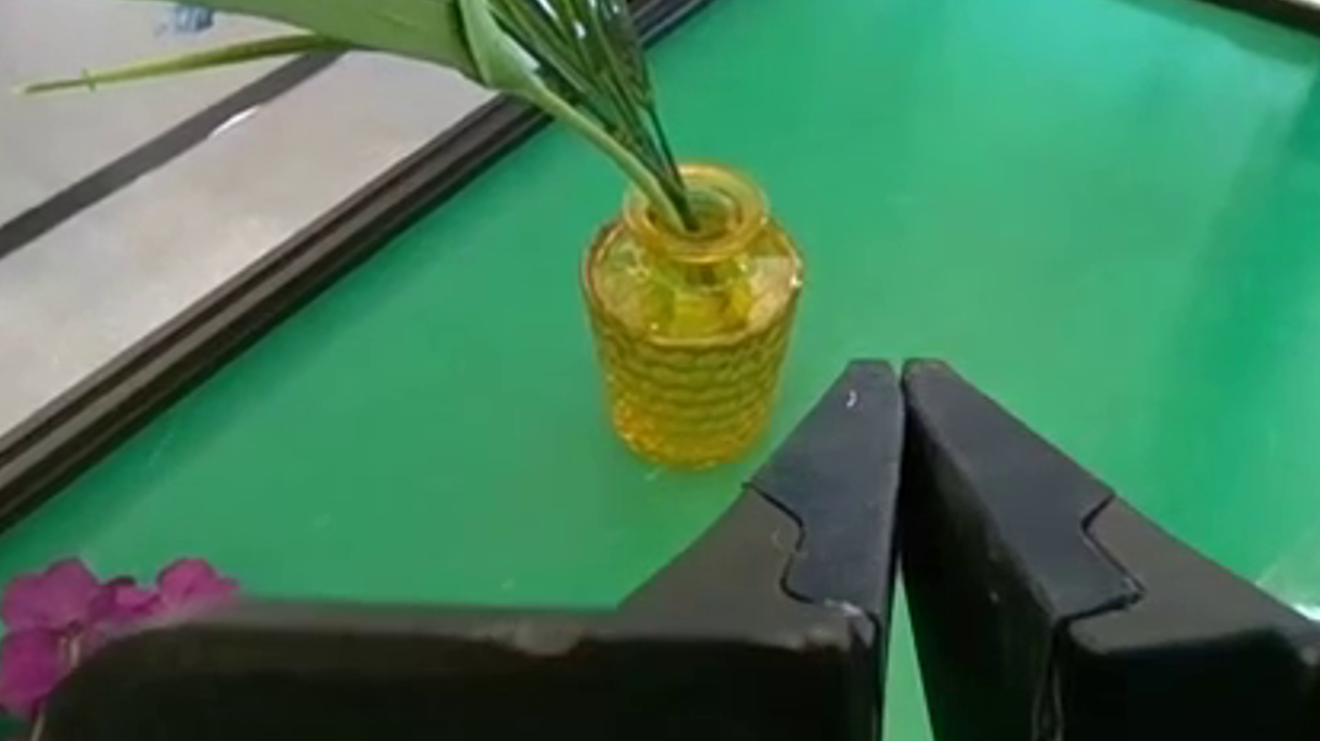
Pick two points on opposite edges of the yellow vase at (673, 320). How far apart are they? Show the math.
True span ≈ 6.6 cm
Opposite edges: (595, 335), (797, 299)
Span in the image = √((797 − 595)² + (335 − 299)²) = 205 px
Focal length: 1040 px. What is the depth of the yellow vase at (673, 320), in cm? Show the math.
Depth = focal length × true span ÷ span in the image = 1040 × 6.6 ÷ 205 = 33.5 cm
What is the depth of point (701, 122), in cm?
52.0
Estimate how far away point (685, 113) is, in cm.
52.6
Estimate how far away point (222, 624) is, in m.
0.035
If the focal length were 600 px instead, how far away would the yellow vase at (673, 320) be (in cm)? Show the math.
Depth = focal length × true span ÷ span in the image = 600 × 6.6 ÷ 205 = 19.3 cm
